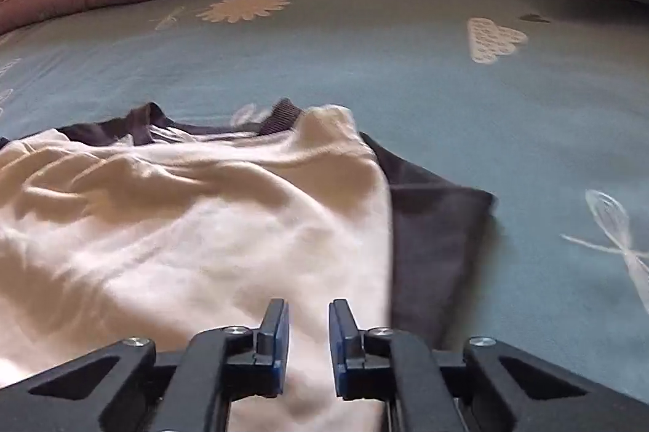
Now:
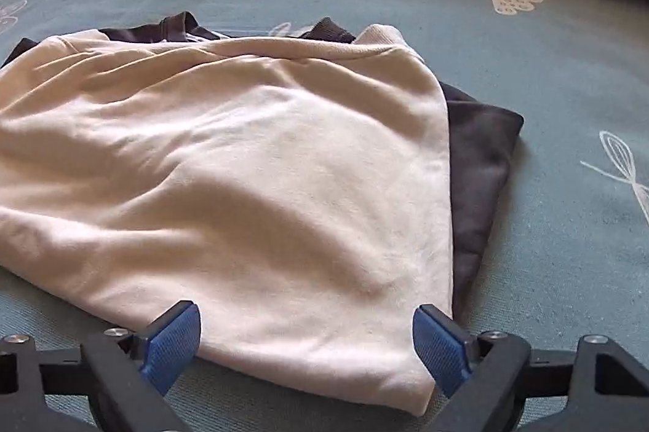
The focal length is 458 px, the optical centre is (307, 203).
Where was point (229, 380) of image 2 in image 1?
out of view
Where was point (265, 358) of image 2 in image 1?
out of view
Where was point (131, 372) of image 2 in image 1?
on the gripper
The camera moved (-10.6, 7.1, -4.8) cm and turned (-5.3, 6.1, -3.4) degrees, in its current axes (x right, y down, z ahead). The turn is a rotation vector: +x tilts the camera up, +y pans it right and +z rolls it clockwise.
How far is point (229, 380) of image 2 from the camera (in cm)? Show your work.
Match in image 1: out of view, so can't triangulate
Estimated depth ≈ 16.2 cm
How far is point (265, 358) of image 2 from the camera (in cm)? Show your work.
Match in image 1: out of view, so can't triangulate
Estimated depth ≈ 14.8 cm
